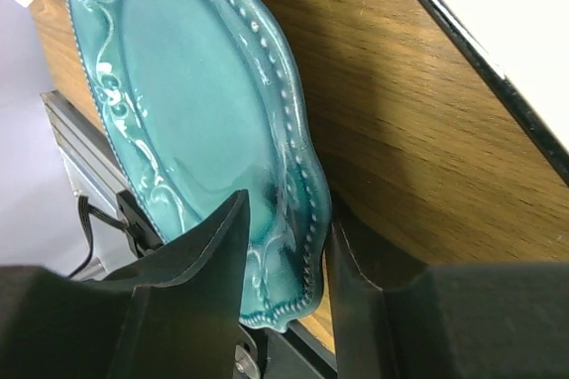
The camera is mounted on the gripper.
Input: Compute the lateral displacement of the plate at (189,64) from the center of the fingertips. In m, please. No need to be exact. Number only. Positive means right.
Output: -0.04
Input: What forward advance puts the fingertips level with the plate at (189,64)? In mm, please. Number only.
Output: 54
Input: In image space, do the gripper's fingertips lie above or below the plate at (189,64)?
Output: below
